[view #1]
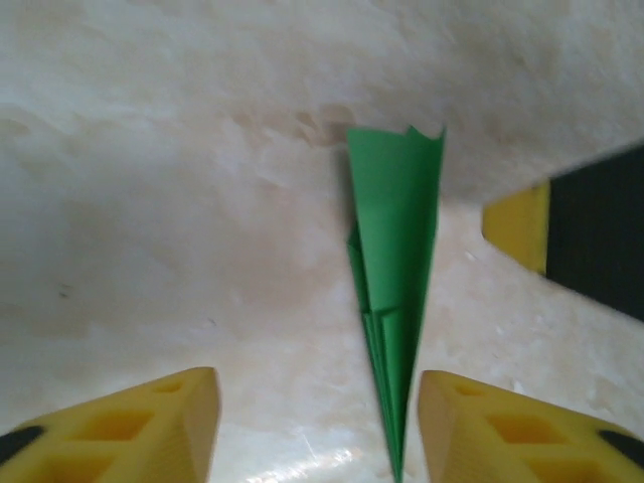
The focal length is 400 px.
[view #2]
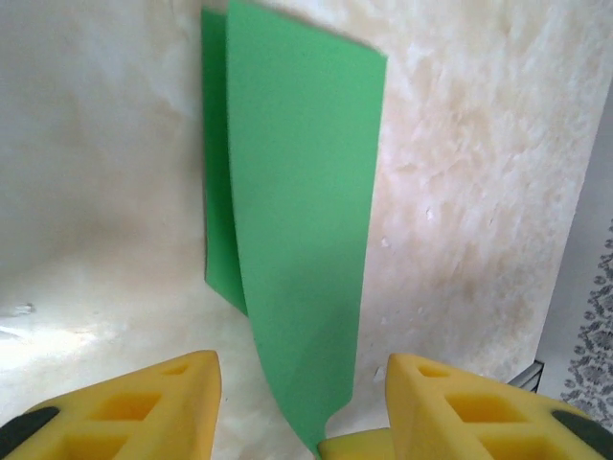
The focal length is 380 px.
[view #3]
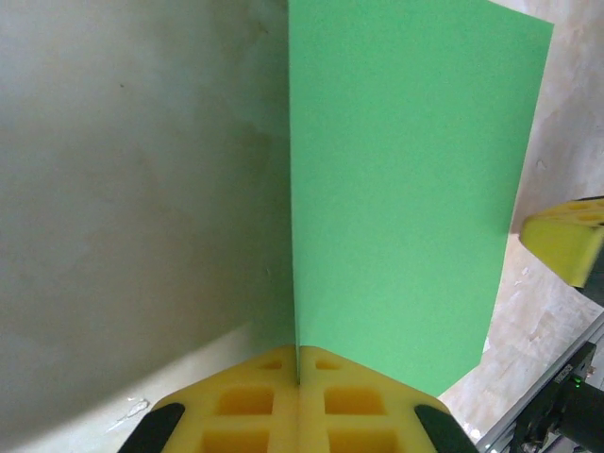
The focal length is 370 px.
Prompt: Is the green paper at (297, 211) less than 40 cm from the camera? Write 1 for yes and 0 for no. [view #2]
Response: 1

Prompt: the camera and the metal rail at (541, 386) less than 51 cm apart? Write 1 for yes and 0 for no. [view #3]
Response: 1

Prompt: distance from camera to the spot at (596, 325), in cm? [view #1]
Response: Approximately 32.9 cm

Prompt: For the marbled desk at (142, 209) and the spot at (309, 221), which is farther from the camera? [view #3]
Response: The spot at (309, 221)

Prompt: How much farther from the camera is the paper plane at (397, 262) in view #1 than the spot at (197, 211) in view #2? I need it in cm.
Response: 8.8 cm

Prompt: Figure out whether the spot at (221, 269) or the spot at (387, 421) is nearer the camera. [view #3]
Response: The spot at (387, 421)

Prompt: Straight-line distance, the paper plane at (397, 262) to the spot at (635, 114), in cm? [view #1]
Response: Approximately 40.3 cm

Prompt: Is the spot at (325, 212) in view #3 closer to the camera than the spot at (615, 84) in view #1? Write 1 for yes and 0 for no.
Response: 1

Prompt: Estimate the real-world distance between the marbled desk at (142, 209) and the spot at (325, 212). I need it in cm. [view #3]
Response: Approximately 5.4 cm

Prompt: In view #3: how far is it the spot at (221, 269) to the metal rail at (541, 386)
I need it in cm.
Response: Approximately 41.2 cm

